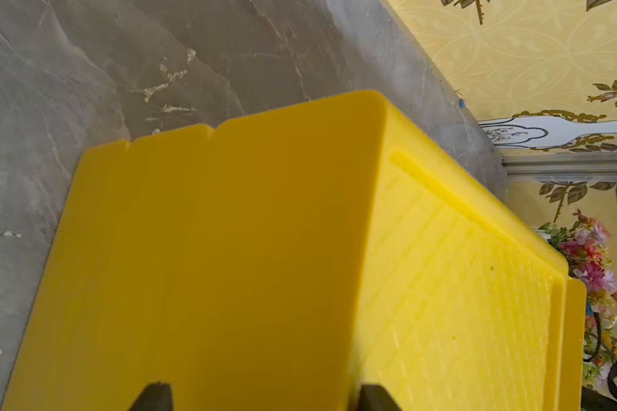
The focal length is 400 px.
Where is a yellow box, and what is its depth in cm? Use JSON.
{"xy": [282, 257], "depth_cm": 10.0}
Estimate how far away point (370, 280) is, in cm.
8.6
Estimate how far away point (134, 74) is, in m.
0.288
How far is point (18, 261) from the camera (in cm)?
24.0
